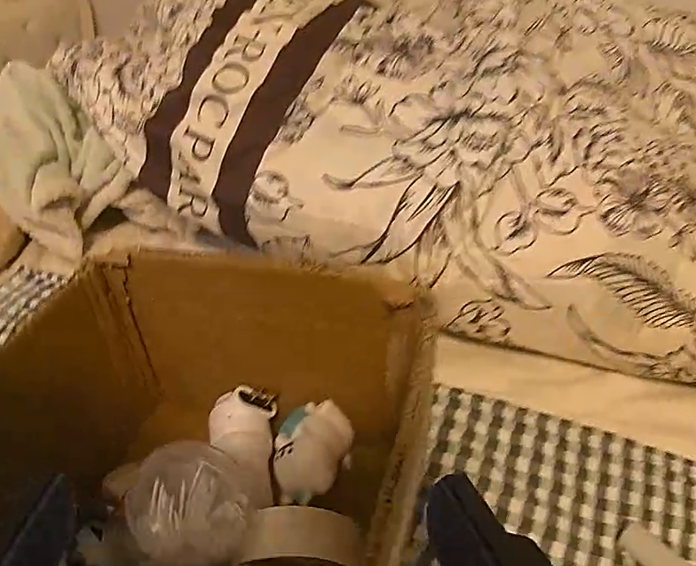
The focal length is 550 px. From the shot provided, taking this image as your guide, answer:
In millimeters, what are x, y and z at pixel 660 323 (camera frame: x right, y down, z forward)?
(259, 27, 397)

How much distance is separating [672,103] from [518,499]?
0.451 meters

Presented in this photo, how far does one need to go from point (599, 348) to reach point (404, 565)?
0.238 meters

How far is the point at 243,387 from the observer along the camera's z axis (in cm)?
36.8

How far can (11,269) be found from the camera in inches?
23.04

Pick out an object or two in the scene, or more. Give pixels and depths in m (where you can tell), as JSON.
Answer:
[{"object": "checked sheet", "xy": [591, 498], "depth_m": 0.346}, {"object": "clear plastic bag", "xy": [183, 516]}]

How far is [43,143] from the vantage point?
1.951ft

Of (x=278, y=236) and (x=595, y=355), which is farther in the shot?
(x=278, y=236)

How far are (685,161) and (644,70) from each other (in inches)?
6.12

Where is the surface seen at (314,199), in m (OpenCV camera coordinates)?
(-0.026, -0.069, 0.451)

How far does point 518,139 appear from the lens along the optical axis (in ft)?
1.436

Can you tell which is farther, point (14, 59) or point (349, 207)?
point (14, 59)

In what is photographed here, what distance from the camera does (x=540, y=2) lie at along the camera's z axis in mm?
576

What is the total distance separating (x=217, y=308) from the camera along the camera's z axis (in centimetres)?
34.2

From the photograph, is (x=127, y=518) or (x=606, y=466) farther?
(x=606, y=466)

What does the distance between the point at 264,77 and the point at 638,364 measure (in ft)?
1.329

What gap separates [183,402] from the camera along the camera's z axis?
0.409 meters

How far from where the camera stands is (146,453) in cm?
37.8
